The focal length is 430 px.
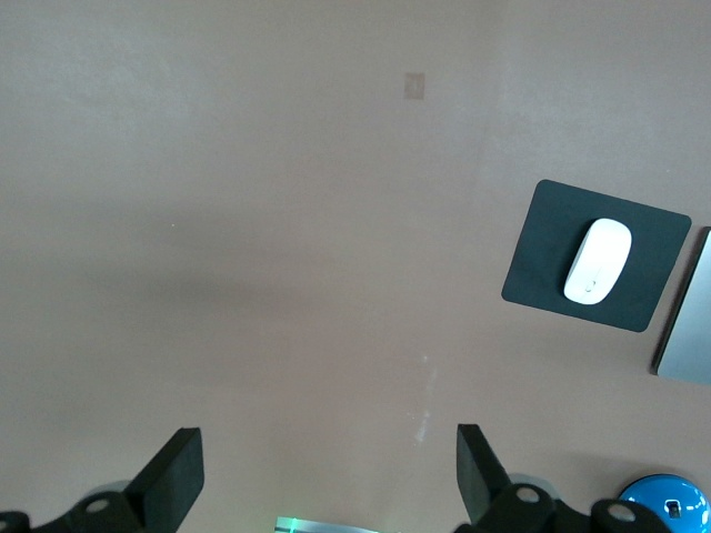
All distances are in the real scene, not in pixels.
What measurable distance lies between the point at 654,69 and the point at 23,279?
836 millimetres

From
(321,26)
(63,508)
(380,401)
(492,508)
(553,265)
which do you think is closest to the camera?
(492,508)

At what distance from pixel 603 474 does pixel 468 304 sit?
0.343 metres

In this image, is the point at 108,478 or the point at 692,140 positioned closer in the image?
the point at 692,140

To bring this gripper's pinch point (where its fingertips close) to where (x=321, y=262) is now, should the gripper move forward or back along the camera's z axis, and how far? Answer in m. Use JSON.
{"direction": "forward", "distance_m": 0.396}

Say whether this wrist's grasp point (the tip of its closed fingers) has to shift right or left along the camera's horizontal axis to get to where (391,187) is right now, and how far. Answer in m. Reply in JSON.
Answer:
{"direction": "right", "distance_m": 0.051}

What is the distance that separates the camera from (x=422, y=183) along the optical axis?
0.535m

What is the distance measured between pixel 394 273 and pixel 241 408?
292mm

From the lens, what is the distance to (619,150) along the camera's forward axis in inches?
20.63

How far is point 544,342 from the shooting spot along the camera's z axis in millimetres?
585

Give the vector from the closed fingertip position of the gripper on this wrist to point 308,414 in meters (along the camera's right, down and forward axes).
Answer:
(-0.062, 0.143, 0.450)

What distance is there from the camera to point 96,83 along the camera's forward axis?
0.510 meters

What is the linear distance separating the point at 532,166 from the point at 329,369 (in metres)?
0.375

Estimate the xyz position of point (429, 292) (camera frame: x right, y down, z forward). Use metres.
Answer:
(0.093, 0.028, 0.569)

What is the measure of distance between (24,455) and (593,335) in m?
0.840

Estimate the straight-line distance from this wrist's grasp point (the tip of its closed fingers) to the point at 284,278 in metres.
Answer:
0.414

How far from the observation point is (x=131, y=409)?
61.5 centimetres

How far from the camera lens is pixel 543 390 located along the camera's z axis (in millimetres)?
602

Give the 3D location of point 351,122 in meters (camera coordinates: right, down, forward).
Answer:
(-0.009, -0.179, 0.518)

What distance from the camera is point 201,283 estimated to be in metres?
0.569

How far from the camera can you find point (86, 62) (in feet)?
1.654

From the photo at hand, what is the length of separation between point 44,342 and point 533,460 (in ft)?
2.351

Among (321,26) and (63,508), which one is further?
(63,508)

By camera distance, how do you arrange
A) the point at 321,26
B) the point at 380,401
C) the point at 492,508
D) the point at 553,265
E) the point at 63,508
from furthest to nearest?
the point at 63,508 → the point at 380,401 → the point at 553,265 → the point at 321,26 → the point at 492,508

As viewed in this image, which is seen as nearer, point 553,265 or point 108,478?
point 553,265

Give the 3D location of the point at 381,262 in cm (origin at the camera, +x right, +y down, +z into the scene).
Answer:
(2.9, -1.1, 56.0)

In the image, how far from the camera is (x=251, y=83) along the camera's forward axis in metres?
0.508
